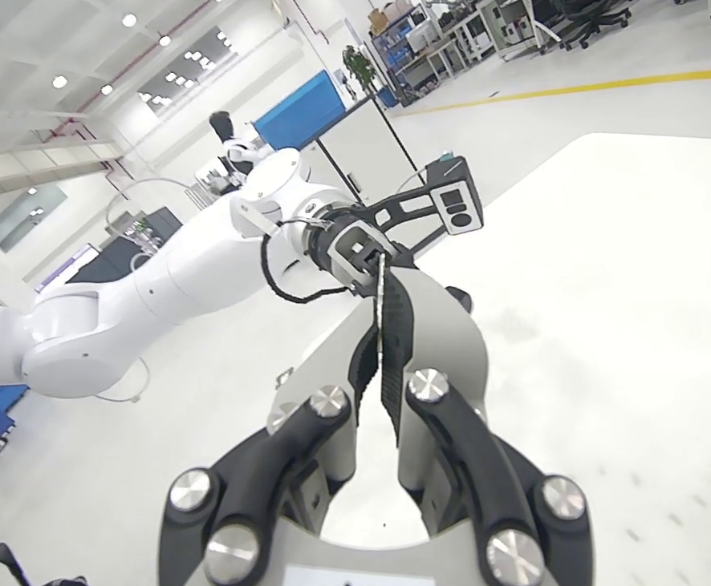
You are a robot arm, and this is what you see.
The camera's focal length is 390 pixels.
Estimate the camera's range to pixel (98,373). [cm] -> It's roughly 45.0 centimeters from the lens.
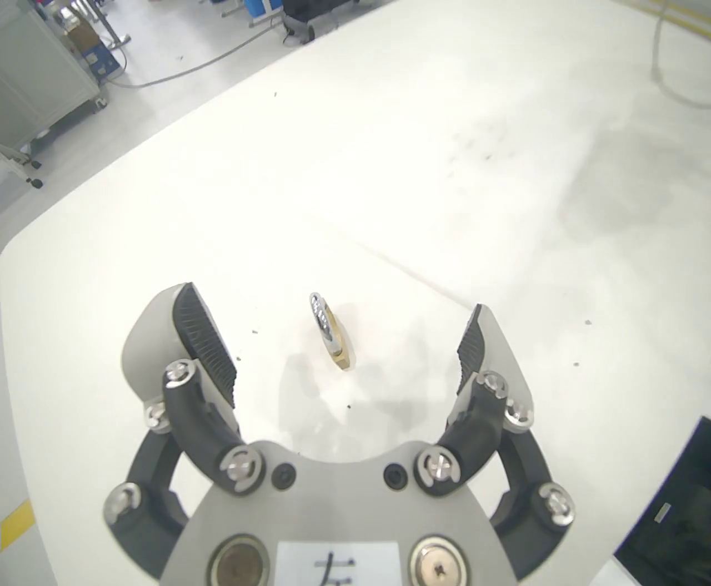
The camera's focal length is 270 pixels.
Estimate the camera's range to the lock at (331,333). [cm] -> It's roughly 15.3 centimeters from the lens.
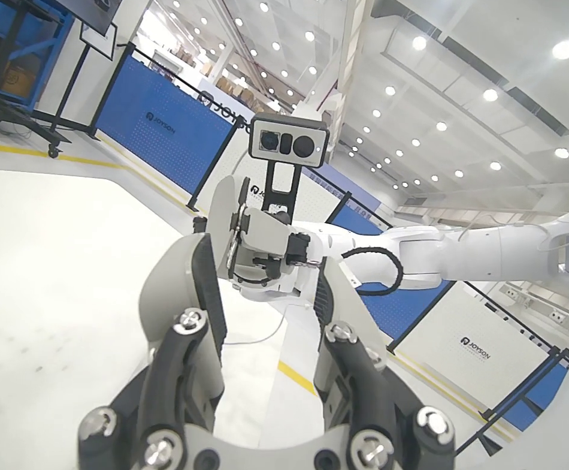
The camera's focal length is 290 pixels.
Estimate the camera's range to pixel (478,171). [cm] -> It's roughly 634.1 centimeters from the lens.
